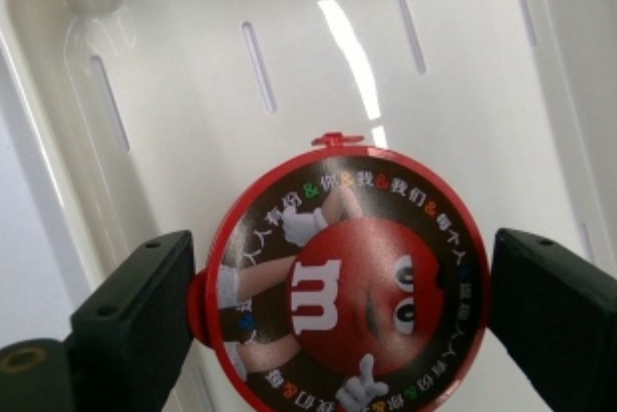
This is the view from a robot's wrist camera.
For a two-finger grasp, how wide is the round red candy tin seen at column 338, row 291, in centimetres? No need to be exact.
5 centimetres
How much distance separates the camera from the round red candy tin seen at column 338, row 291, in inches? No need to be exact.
3 inches
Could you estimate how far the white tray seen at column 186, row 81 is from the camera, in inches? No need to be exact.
6 inches
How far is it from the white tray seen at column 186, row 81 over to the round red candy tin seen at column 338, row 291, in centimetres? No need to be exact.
12 centimetres
